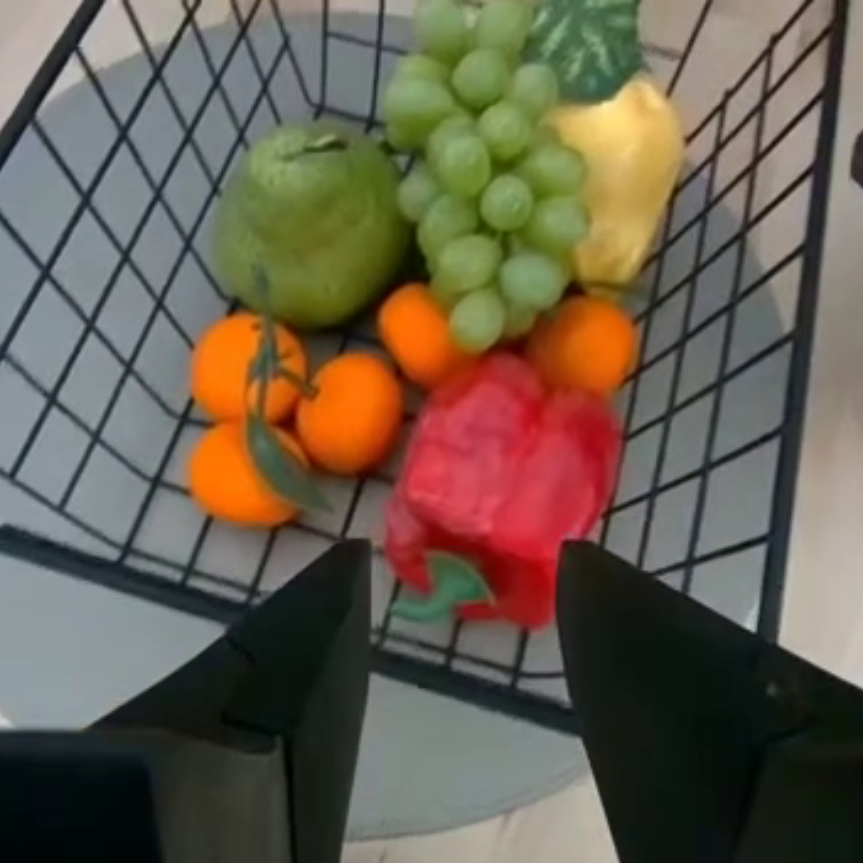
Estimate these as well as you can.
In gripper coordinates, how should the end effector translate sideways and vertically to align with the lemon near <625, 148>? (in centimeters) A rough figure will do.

8 right; 6 up

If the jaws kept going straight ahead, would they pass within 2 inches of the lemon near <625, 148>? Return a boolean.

False

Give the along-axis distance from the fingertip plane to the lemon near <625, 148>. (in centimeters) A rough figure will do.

23

